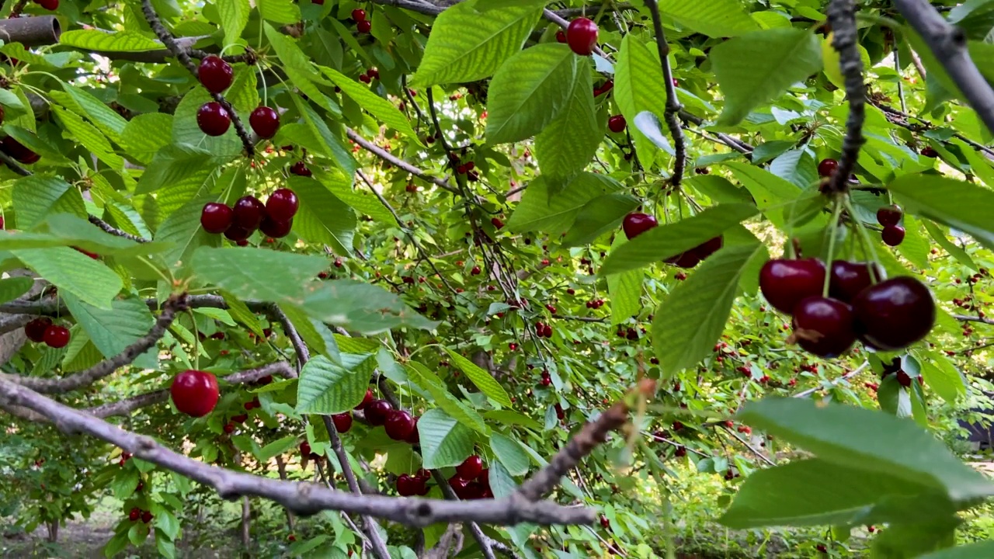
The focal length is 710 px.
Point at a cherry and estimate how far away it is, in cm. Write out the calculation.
Pixel: (894, 314)
Edges: (856, 325), (933, 300)
Apparent span = √((933 - 856)² + (325 - 300)²) = 81 px
True span ≈ 2.5 cm
Depth = focal length · true span / apparent span = 710 · 2.5 / 81 = 21.9 cm
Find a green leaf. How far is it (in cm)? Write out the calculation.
Pixel: (676, 237)
Edges: (599, 272), (753, 206)
Apparent span = √((753 - 599)² + (272 - 206)²) = 168 px
True span ≈ 6.5 cm
Depth = focal length · true span / apparent span = 710 · 6.5 / 168 = 27.5 cm
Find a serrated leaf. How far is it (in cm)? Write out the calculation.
Pixel: (698, 308)
Edges: (660, 368), (741, 244)
Apparent span = √((741 - 660)² + (368 - 244)²) = 148 px
True span ≈ 5.7 cm
Depth = focal length · true span / apparent span = 710 · 5.7 / 148 = 27.3 cm
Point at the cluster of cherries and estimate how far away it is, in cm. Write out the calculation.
Pixel: (847, 305)
Edges: (759, 287), (934, 321)
Apparent span = √((934 - 759)² + (321 - 287)²) = 178 px
True span ≈ 5.6 cm
Depth = focal length · true span / apparent span = 710 · 5.6 / 178 = 22.3 cm
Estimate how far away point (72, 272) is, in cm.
29.1
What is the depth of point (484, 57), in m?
0.377
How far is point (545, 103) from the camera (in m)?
0.379
